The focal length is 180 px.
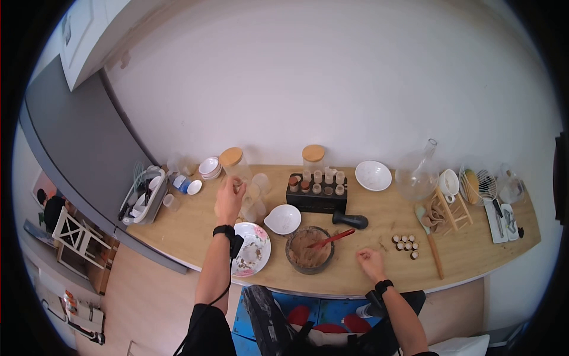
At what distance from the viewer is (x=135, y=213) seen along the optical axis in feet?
2.07

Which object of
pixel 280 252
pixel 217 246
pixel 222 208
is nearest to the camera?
pixel 217 246

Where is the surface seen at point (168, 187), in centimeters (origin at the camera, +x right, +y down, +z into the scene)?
(-67.7, 4.8, 84.9)

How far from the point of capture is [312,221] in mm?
640

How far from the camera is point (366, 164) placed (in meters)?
0.70

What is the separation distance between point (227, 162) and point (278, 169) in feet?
0.78

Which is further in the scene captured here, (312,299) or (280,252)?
(312,299)

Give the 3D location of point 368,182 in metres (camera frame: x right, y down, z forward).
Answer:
(0.318, 0.014, 0.704)

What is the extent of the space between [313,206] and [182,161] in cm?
73.0

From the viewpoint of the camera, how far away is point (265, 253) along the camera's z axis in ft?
1.83

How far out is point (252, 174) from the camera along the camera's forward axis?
785mm

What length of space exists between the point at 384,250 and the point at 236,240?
46.7 cm

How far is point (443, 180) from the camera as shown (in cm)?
50.7

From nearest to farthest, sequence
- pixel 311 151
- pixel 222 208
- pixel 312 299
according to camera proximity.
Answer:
pixel 222 208 → pixel 311 151 → pixel 312 299

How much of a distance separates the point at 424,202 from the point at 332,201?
0.38 m

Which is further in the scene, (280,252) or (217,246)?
(280,252)

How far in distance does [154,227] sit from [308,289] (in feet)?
2.51

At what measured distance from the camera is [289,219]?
62.1 cm

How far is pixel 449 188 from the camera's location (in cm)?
52.0

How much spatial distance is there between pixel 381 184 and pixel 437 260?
37.8 cm

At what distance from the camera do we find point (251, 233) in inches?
24.06

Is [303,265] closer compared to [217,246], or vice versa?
[217,246]

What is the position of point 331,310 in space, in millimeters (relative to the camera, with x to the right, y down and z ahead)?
(240, 772, 852)
